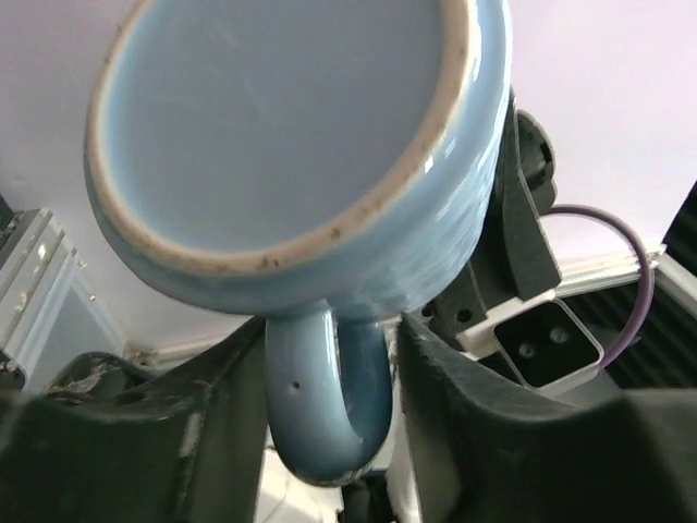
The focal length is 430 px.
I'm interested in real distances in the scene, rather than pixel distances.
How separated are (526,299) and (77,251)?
1.840ft

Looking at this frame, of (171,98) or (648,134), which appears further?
(648,134)

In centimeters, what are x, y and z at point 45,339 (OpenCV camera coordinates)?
(-32.2, 8.2, 46.0)

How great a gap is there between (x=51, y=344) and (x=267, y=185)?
51.2 centimetres

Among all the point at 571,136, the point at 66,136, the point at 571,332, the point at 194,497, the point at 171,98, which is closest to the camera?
the point at 194,497

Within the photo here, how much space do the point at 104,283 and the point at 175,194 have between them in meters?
0.593

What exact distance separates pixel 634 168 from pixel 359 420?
2.299 ft

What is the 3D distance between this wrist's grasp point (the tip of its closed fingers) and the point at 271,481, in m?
0.258

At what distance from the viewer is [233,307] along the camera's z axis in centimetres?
8.3

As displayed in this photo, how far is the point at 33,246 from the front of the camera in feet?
1.566

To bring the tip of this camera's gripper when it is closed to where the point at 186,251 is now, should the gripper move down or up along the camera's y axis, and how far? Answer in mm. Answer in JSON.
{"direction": "up", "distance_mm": 21}

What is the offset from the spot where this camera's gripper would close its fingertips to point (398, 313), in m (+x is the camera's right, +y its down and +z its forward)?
(0.018, -0.005, -0.031)

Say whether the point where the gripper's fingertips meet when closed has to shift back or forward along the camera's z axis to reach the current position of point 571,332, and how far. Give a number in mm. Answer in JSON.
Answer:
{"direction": "forward", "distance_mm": 73}

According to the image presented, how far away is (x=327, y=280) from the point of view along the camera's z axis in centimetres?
7.7

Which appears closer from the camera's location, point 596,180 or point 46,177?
point 46,177

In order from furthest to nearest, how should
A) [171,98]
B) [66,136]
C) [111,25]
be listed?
[66,136] > [111,25] > [171,98]

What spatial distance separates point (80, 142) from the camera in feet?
1.525

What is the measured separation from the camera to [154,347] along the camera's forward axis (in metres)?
0.697

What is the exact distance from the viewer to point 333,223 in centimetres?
7.5

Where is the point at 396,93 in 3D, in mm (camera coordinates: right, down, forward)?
(11, -32, 79)

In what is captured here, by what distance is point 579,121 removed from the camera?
54.9 centimetres

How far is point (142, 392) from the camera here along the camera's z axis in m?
0.077

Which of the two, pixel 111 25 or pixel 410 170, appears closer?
pixel 410 170

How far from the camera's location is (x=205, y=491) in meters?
0.073

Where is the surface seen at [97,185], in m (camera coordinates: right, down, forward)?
(-0.050, -0.016, 0.087)

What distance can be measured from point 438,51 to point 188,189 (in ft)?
0.180
